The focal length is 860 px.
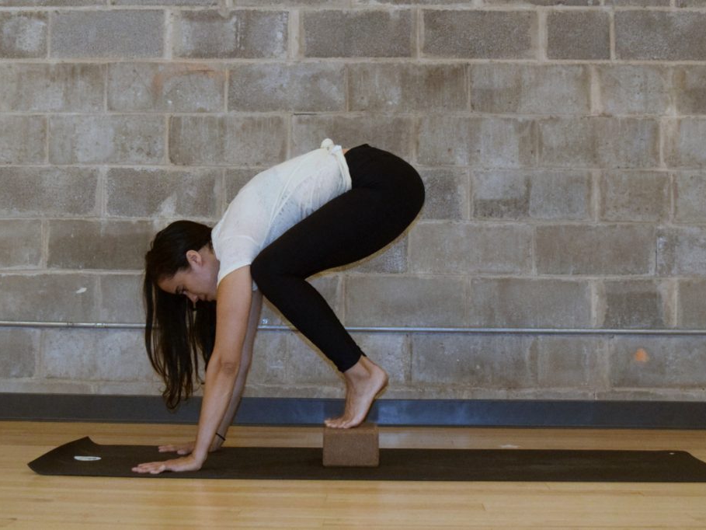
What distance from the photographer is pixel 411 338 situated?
4042 mm

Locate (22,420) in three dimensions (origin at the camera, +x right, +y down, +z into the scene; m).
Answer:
(-1.55, 0.73, 4.06)

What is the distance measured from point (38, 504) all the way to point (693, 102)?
3355 millimetres

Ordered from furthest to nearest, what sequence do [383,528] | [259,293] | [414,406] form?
[414,406] > [259,293] > [383,528]

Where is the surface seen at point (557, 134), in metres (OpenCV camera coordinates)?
(0.96, -0.61, 4.06)

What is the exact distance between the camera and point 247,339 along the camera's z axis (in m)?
2.93

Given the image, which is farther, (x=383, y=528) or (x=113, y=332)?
(x=113, y=332)

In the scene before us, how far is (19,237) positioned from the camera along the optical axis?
163 inches

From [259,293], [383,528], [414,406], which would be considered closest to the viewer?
[383,528]

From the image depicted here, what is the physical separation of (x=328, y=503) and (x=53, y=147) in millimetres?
2679

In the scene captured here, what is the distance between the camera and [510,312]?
13.2 feet

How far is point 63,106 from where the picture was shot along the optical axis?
13.6 ft

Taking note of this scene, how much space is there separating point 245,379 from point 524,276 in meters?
1.64

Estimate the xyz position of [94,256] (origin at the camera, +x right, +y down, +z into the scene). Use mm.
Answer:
(-1234, -39, 4112)

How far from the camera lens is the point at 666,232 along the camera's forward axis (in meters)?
4.04

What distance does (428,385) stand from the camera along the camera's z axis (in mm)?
4037

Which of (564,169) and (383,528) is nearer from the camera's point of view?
(383,528)

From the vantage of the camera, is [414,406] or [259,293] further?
[414,406]

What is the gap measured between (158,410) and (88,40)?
1.81 meters

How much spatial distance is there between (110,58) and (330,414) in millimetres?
2000

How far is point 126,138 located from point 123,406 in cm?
127

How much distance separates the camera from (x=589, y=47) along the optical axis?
406 cm

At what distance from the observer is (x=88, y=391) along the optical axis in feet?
13.5
